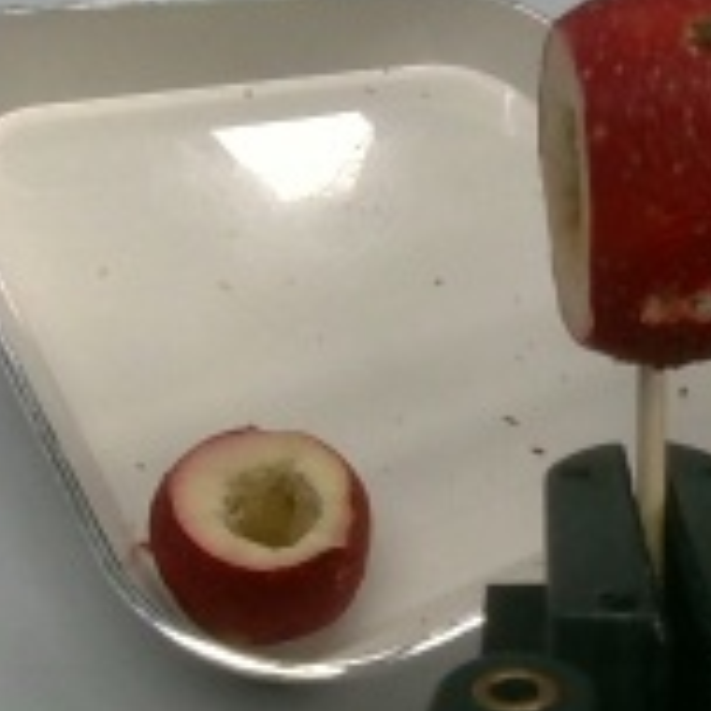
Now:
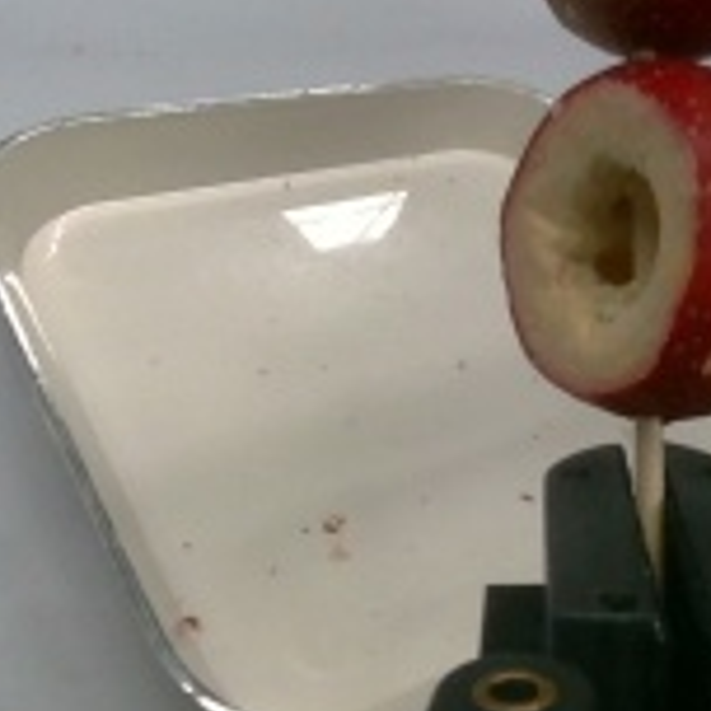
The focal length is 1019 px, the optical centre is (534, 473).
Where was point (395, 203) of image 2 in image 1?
[367, 117]
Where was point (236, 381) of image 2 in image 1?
[193, 293]
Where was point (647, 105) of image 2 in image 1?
moved
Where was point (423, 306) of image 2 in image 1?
[396, 220]
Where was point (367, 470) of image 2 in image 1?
[337, 388]
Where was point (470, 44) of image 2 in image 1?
out of view
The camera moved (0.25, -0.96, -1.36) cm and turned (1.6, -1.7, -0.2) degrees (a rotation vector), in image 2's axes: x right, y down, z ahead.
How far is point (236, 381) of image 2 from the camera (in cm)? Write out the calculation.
In image 1: (193, 293)
Lens distortion: small
Corrected for the turn = (193, 293) rotated by (-1.6, 1.7, 0.2) degrees = (228, 323)
Shift in y = 323 − 381 = -58 px
Pixels from centre = 323 − 473 = -150 px
Depth = (focal length × move down − pixels from centre × move ahead) ÷ shift = (1019 × (-0.96) − (-150) × (-1.36)) ÷ (-58) = (-978.24 − 204) ÷ (-58) = -1182.24 ÷ (-58) = 20.4 cm
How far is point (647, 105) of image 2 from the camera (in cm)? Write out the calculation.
In image 1: it moved, so can't triangulate
Depth by eye ≈ 7.7 cm
